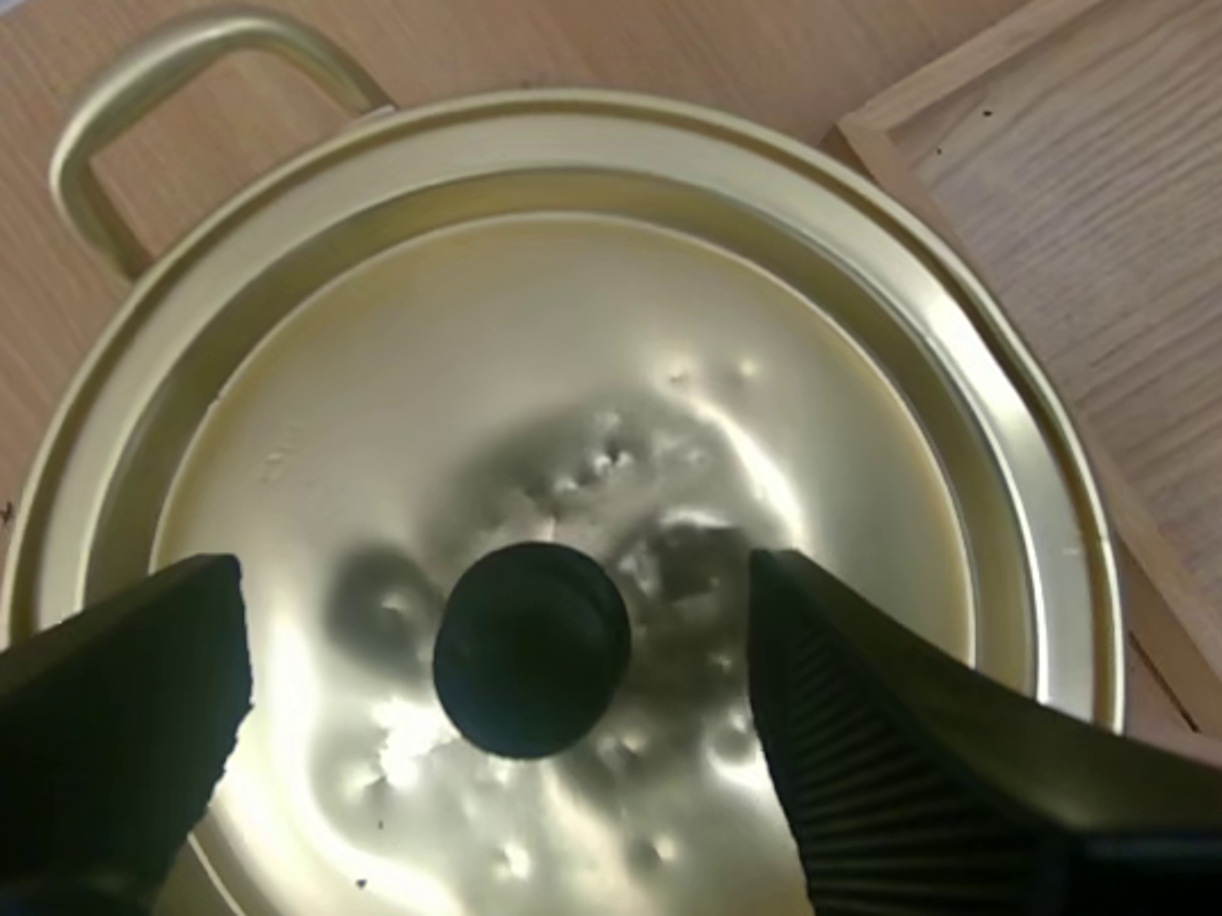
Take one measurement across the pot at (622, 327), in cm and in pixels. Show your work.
Physical size ≈ 16.5 cm
Opposite edges: (49, 437), (1112, 558)
Size in the image = √((1112 - 49)² + (558 - 437)²) = 1070 px
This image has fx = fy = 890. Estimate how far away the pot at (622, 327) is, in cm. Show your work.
Distance = focal length × physical size / size in the image = 890 × 16.5 / 1070 = 13.7 cm
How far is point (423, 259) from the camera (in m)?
0.147
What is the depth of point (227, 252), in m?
0.142
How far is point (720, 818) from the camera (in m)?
0.129
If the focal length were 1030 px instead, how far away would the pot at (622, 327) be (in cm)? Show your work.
Distance = focal length × physical size / size in the image = 1030 × 16.5 / 1070 = 15.9 cm
